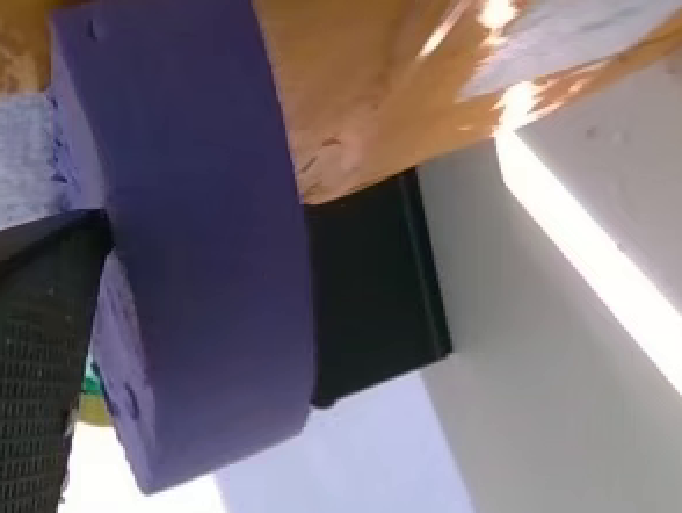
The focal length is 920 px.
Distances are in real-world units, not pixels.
[request] What is the distance between the spot at <172, 372> and the spot at <31, 402>, measured point to point? Roughly is fine. Spell it out.
[reply] twenty-four millimetres
[request] In this picture, how far from the camera is the spot at <117, 133>? Roughly is fine. Spell it out.
[reply] ninety-two millimetres
[request] How far away from the viewer does the spot at <172, 372> sit? Roughly is fine. Spell it out.
[reply] one hundred four millimetres
[request] please estimate depth for the spot at <235, 159>
Roughly is fine. Spell it out.
[reply] ninety-six millimetres
[request] Estimate the camera's range to the spot at <31, 402>. Roughly is fine. Spell it out.
[reply] eighty-two millimetres
[request] What's the z-distance of the spot at <244, 133> from the camera? Roughly is fine. Spell it out.
[reply] ninety-six millimetres
[request] In this picture, how far from the camera is the spot at <121, 84>? Roughly is fine. Spell it out.
[reply] ninety-one millimetres
